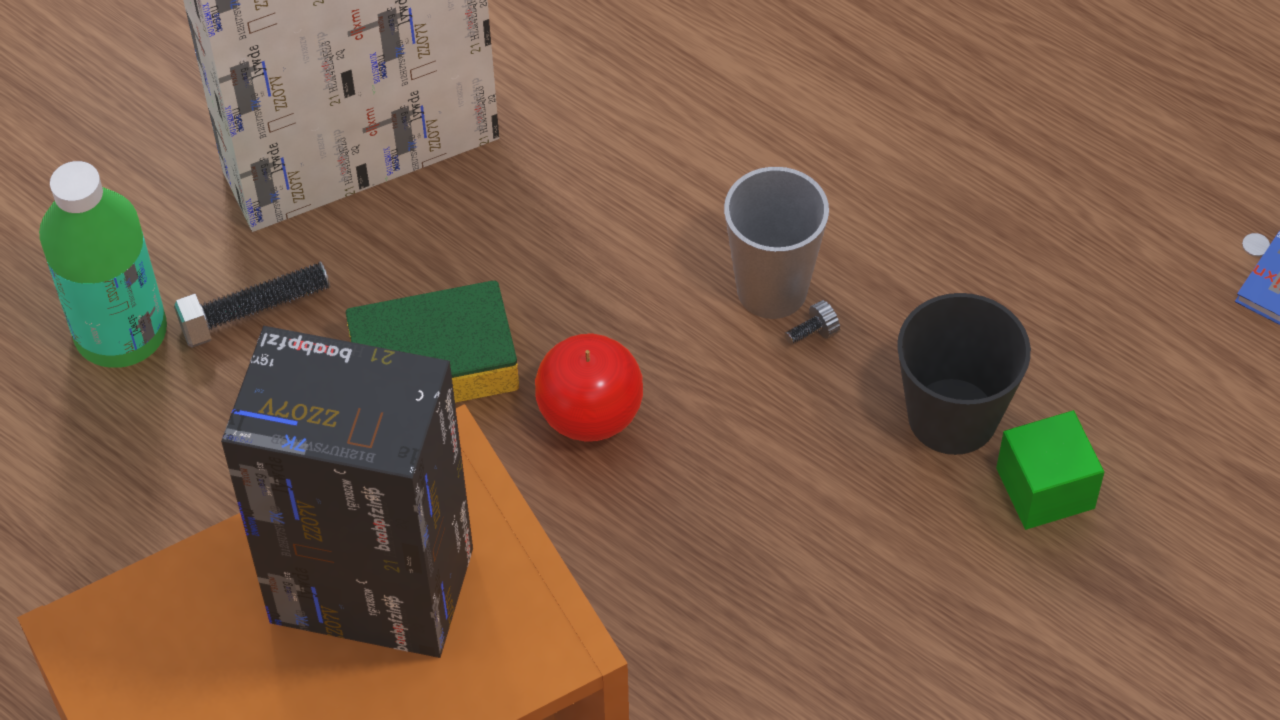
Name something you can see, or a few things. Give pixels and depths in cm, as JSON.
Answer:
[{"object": "cube", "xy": [1049, 469], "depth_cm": 169.1}, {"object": "bolt", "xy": [246, 302], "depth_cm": 179.6}]

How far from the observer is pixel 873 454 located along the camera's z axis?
5.753 feet

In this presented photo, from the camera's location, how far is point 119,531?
172.8 cm

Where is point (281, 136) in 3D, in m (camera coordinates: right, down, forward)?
(-0.234, -0.146, 1.787)

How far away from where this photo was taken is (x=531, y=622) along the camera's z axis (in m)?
1.33

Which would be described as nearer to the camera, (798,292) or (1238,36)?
(798,292)

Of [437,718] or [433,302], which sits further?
[433,302]

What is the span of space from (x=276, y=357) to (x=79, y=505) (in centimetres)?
57.2

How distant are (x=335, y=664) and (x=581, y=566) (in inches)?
16.05

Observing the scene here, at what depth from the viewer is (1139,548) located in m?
1.71

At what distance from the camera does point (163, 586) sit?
1.34 metres

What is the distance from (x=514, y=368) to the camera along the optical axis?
175.8cm

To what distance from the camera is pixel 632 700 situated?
1.66 m

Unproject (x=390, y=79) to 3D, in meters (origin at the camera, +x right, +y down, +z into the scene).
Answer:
(-0.163, -0.184, 1.791)

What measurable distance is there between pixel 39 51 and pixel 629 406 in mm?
533

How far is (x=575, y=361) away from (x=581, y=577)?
0.445 ft

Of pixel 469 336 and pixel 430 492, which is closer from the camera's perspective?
pixel 430 492

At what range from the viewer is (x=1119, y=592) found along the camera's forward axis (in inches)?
66.84
